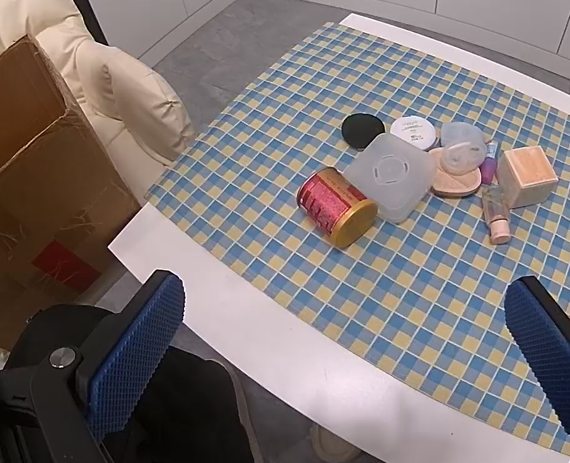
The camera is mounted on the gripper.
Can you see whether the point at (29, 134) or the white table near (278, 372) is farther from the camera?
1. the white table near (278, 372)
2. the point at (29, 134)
2.
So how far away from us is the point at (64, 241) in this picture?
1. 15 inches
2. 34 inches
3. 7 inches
1.
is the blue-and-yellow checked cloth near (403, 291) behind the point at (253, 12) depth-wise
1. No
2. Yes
1.
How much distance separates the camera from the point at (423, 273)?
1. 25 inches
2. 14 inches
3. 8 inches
2.
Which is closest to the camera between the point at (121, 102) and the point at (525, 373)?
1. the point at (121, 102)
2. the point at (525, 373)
2.
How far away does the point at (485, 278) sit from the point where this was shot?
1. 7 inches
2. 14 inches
2.
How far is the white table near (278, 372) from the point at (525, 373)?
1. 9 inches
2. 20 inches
1.
